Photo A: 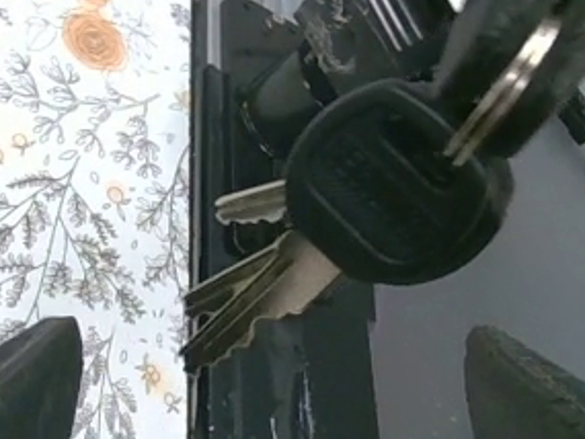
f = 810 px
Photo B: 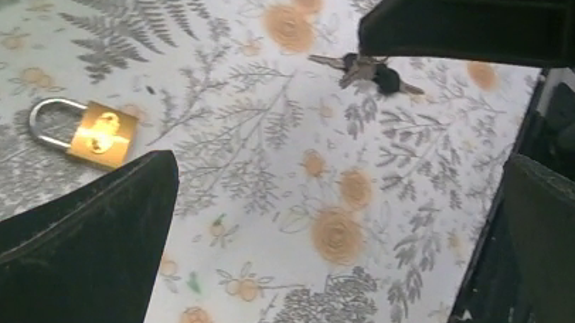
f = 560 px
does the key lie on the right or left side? Right.
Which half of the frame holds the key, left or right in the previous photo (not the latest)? Right.
